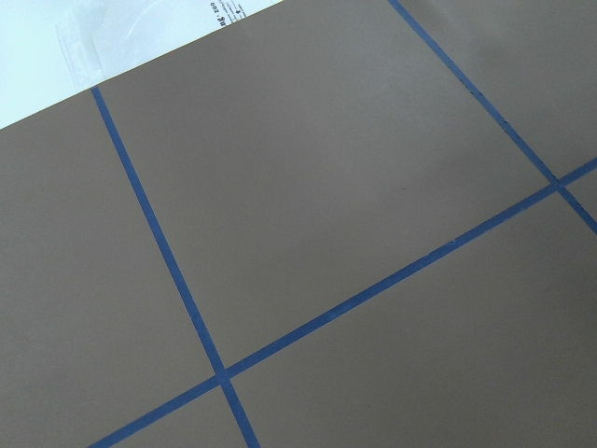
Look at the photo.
1. Who's closer to the camera, the spot at pixel 122,316 or the spot at pixel 23,29?
Looks like the spot at pixel 122,316.
2. i need the depth for the spot at pixel 563,189
The spot at pixel 563,189 sits about 0.465 meters away.
3. Depth to the spot at pixel 495,174, please.
About 0.476 meters.
4. How much distance separates the camera from the spot at pixel 206,91?
Roughly 0.543 meters from the viewpoint.
5. The spot at pixel 63,59 and the spot at pixel 249,305: which is further from the camera?
The spot at pixel 63,59 is further.
6. Straight-line distance, the spot at pixel 249,305 to the spot at pixel 63,59?
Best guess: 0.554 meters.
